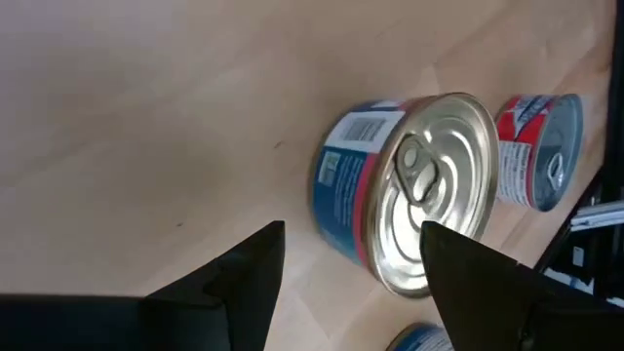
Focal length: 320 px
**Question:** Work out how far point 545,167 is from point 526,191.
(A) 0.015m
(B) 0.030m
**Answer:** B

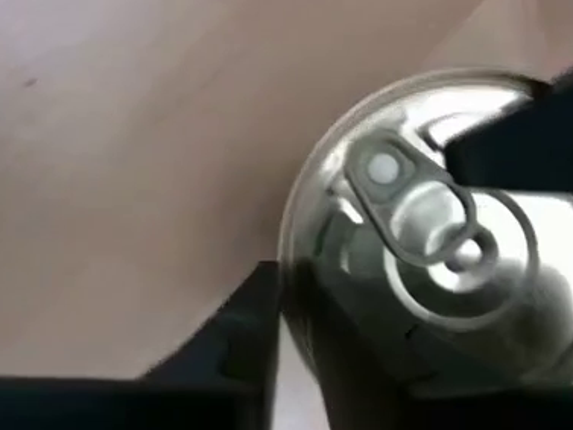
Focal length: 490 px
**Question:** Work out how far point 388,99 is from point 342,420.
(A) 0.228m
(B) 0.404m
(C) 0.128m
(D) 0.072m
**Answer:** D

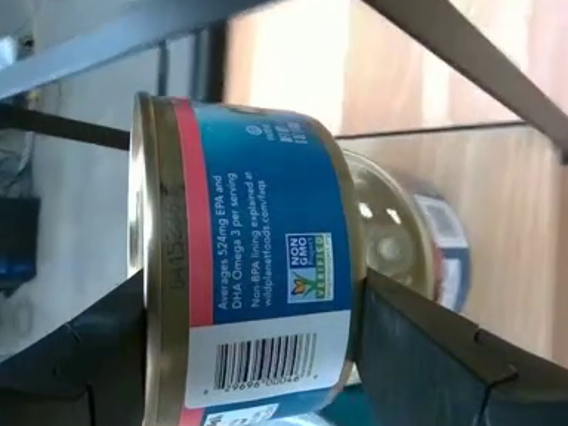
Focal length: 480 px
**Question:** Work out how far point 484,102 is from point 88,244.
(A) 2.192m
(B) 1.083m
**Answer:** A

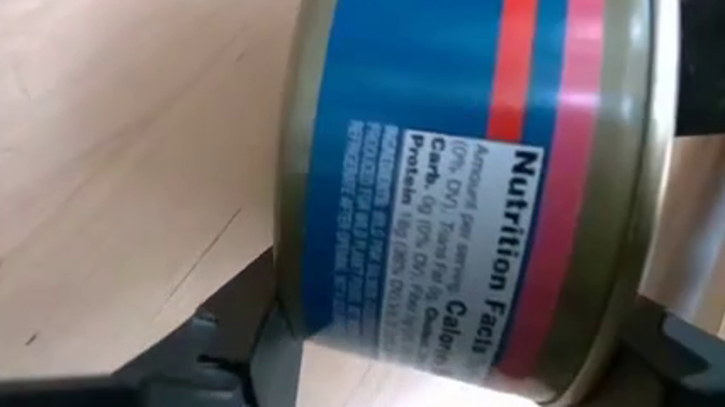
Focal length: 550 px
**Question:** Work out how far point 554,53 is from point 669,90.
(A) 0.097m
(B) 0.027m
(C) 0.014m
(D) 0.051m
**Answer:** C

